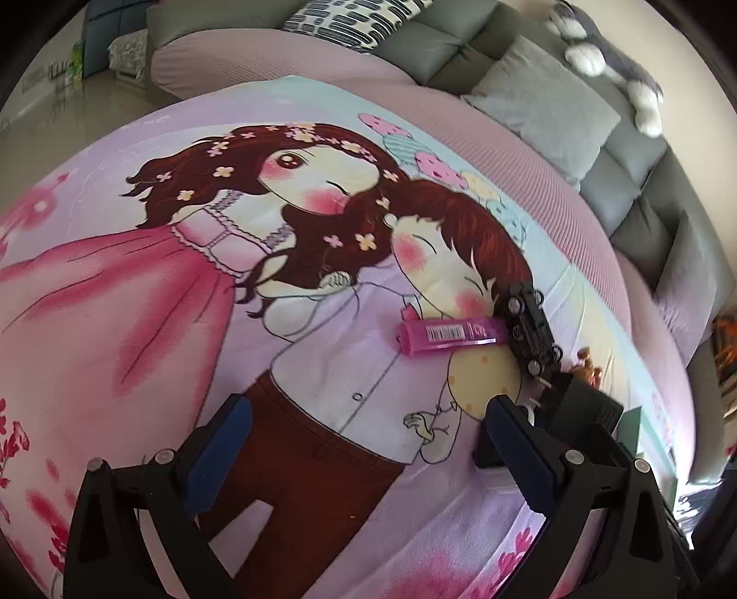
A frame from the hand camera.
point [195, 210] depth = 13.8 centimeters
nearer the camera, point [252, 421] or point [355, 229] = Point [252, 421]
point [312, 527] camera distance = 9.4 centimeters
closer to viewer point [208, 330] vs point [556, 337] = Point [208, 330]
